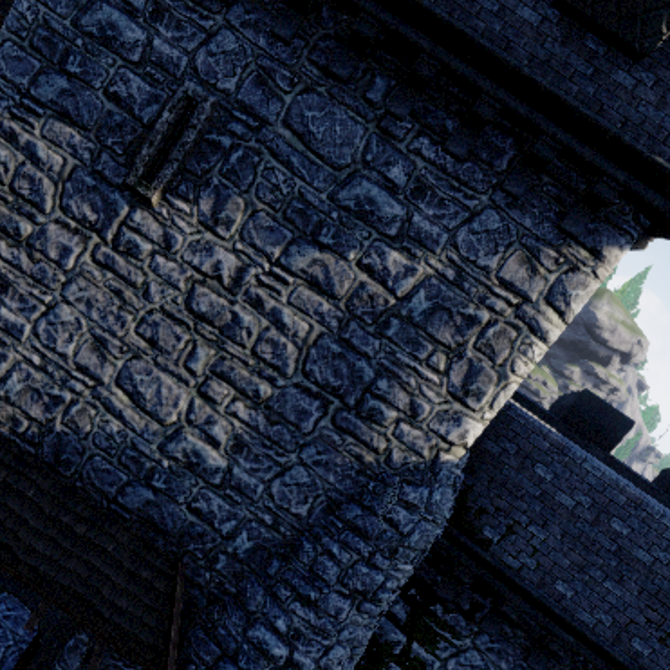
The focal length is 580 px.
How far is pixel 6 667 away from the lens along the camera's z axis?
1161 cm

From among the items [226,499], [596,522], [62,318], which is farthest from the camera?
[596,522]

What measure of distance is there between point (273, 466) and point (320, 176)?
470 cm

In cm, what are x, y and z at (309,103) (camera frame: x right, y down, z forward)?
(-41, -342, 844)

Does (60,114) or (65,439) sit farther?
(65,439)

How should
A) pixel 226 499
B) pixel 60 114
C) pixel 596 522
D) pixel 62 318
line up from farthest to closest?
pixel 596 522
pixel 226 499
pixel 62 318
pixel 60 114

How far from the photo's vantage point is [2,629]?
1223 centimetres

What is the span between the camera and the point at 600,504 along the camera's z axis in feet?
35.6

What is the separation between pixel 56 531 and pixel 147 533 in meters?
1.48

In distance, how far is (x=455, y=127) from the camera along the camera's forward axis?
28.1 ft

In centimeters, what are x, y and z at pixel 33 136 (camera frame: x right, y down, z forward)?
(-474, -312, 844)

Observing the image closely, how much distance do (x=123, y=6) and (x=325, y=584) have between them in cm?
951

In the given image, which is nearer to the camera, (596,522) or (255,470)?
(255,470)

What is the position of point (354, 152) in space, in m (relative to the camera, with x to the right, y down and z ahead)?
(0.25, -2.72, 8.59)

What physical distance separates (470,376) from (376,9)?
5448 millimetres

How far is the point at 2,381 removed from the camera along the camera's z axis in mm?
9180

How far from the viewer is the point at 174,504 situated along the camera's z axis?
9.62 m

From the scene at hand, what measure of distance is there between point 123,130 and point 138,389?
162 inches

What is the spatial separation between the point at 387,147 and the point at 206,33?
316 centimetres

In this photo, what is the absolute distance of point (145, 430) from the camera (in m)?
9.37

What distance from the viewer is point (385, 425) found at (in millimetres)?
9395

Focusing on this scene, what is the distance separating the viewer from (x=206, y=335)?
9.08 meters
